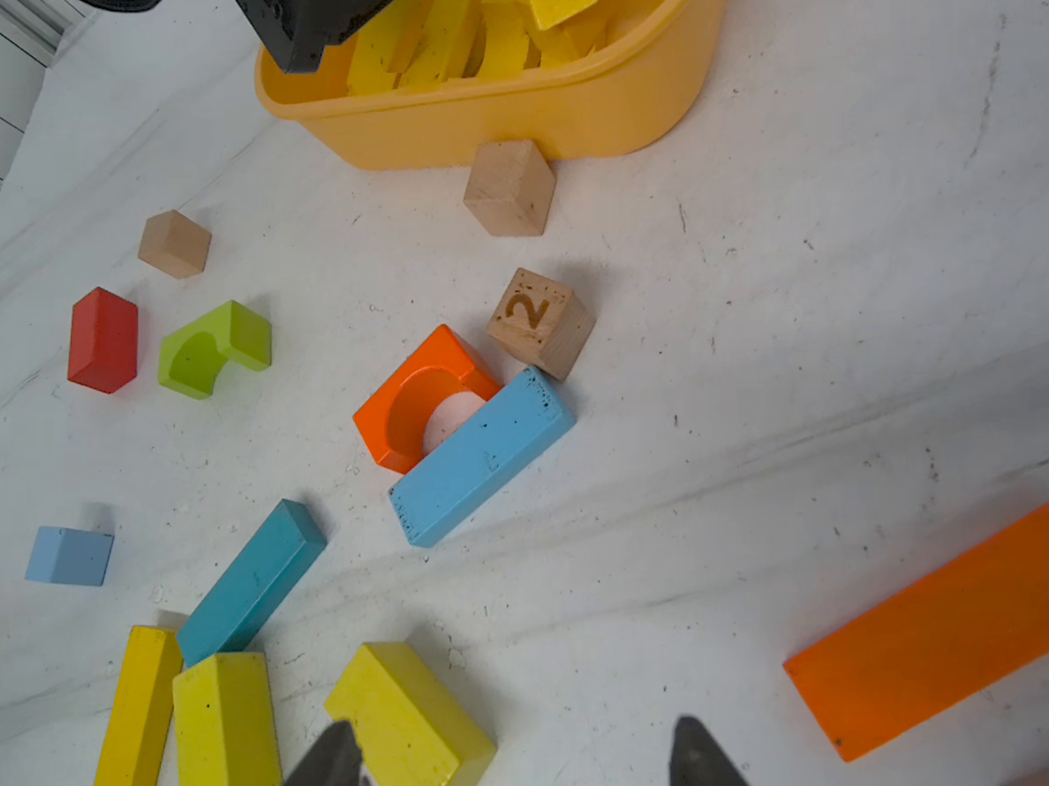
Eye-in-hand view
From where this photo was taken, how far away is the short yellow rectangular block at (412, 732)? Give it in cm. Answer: 21.7 centimeters
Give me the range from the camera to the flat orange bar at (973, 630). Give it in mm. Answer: 168 millimeters
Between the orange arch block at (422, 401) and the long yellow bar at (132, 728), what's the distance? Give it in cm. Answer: 21.7 centimeters
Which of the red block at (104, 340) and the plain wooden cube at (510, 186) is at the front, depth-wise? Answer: the plain wooden cube
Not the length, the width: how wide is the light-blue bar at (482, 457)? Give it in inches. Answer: 1.2 inches
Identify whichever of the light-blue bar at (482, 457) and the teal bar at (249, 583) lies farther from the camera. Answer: the teal bar
